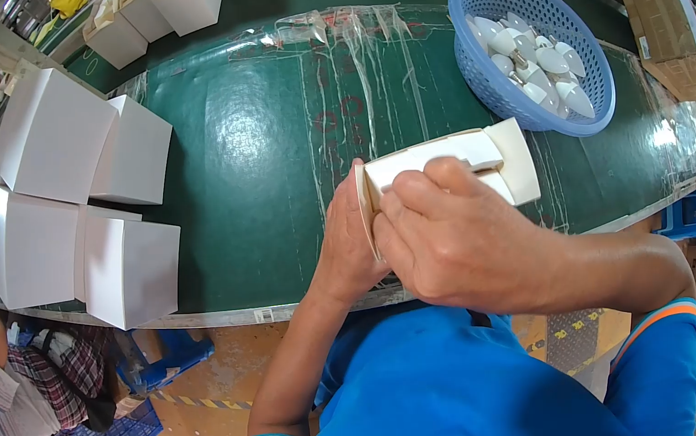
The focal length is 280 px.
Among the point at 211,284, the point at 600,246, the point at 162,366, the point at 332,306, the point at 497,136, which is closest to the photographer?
the point at 600,246

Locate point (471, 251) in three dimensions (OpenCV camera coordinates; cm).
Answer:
(6.3, 1.7, 13.3)

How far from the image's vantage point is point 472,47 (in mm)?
240

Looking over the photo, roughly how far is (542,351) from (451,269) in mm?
1450

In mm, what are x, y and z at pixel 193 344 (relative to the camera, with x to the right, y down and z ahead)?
(-669, 545, 985)

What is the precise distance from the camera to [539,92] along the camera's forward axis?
0.895 ft

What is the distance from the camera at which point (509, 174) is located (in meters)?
0.20

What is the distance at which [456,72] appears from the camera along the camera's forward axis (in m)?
0.34

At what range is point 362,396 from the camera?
0.23 m

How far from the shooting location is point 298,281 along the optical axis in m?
0.33

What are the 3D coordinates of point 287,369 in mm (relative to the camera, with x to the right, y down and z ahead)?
(-67, 165, 270)

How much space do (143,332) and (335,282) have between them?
1.42 metres

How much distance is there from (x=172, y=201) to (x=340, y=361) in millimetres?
319

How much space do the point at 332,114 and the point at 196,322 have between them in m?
0.33

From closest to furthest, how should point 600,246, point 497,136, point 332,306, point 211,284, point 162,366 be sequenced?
point 600,246 < point 497,136 < point 332,306 < point 211,284 < point 162,366

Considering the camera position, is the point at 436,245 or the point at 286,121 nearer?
the point at 436,245

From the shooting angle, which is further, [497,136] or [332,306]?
[332,306]

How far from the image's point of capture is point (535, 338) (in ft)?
3.45

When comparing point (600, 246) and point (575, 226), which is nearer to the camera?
point (600, 246)

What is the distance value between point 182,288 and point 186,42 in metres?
0.41

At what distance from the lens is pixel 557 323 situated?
1.06 meters

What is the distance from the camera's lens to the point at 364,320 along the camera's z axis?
392 mm

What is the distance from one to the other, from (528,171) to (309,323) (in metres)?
0.25
